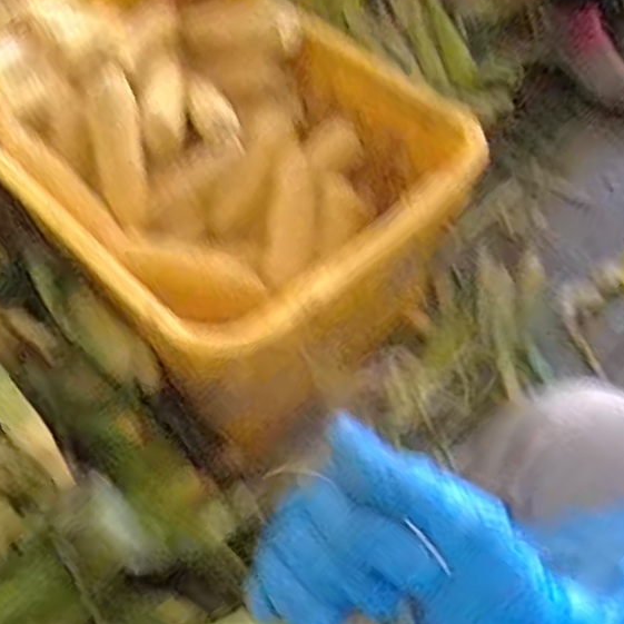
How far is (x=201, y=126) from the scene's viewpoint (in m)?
0.896

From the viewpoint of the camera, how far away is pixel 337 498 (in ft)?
0.831

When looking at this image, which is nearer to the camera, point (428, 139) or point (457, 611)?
point (457, 611)

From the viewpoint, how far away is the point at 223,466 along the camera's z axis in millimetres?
873

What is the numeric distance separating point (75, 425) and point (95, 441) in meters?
0.025

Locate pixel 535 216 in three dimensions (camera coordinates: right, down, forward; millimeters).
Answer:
(363, -154, 1228)

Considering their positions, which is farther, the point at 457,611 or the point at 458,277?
the point at 458,277

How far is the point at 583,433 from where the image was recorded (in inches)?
20.43

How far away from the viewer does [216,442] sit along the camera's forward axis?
85.3cm

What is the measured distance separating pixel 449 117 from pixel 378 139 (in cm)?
11.3

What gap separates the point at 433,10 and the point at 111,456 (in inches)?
36.30

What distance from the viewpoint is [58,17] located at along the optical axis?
0.949 meters

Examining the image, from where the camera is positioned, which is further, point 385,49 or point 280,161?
point 385,49

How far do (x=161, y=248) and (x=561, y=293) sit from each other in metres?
0.625

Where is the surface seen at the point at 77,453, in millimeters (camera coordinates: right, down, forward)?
(-230, 139, 737)

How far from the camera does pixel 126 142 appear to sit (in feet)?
2.849

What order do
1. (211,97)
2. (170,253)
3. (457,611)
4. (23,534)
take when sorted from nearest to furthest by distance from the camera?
(457,611) < (23,534) < (170,253) < (211,97)

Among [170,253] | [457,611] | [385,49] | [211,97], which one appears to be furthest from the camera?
[385,49]

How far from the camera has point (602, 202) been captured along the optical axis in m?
1.222

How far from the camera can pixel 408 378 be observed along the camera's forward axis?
0.992 m

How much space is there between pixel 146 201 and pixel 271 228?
146 mm

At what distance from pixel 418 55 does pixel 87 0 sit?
535mm

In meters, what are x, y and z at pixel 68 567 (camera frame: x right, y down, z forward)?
(-0.218, 0.229, 0.668)
